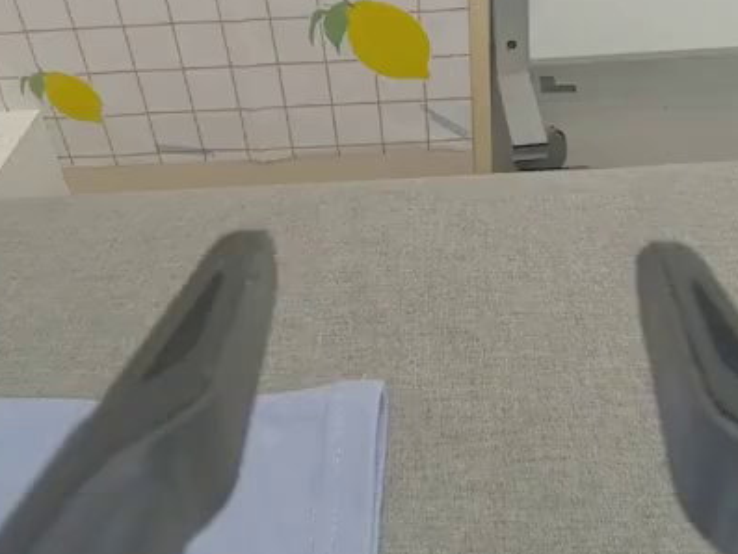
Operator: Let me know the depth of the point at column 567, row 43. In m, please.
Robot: Looks like 1.017 m.
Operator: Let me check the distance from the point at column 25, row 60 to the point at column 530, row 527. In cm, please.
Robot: roughly 77.2 cm
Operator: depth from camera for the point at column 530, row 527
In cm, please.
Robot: I'd say 27.6 cm.
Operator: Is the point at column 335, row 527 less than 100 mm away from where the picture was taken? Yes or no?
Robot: no
